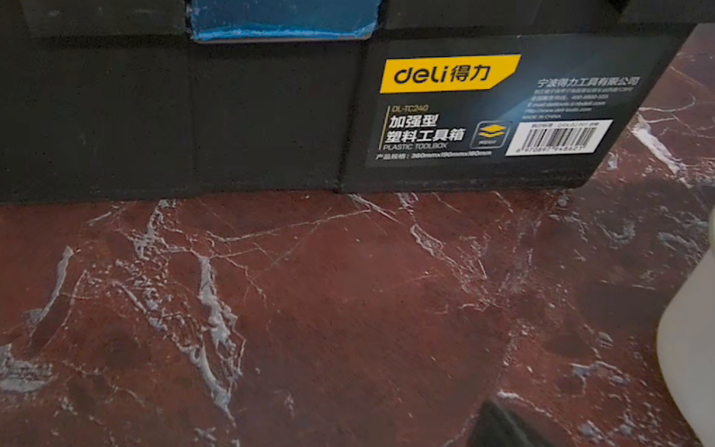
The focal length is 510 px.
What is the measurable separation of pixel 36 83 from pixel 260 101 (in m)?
0.091

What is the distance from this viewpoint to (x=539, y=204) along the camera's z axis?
11.55 inches

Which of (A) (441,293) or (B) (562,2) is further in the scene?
(A) (441,293)

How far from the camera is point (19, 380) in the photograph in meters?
0.183

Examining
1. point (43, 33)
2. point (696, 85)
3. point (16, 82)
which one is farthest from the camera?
point (696, 85)

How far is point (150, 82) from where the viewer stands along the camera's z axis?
18.5cm

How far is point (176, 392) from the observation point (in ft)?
0.644

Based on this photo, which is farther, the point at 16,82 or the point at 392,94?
the point at 392,94

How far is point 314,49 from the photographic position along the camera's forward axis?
0.632 feet

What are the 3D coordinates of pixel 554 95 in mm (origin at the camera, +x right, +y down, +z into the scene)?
(80, -53, 242)

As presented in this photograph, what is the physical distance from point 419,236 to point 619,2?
0.393 feet

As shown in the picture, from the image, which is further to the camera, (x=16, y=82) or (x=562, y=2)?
(x=562, y=2)

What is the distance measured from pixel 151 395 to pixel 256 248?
7.7 cm

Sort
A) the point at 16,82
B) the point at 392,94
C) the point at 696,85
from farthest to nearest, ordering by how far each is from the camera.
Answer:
1. the point at 696,85
2. the point at 392,94
3. the point at 16,82

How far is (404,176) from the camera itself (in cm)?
26.4

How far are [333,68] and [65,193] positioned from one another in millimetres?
141

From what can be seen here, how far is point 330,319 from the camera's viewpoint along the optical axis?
0.230 metres

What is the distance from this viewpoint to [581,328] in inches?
9.95

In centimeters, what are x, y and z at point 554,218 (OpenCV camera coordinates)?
(9.2, -0.5, 28.9)

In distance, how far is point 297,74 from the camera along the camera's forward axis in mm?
201

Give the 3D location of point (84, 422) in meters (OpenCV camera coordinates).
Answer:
(-0.100, 0.069, 0.182)

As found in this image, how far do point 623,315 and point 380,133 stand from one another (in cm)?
12.3

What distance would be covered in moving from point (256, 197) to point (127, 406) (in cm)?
11.1
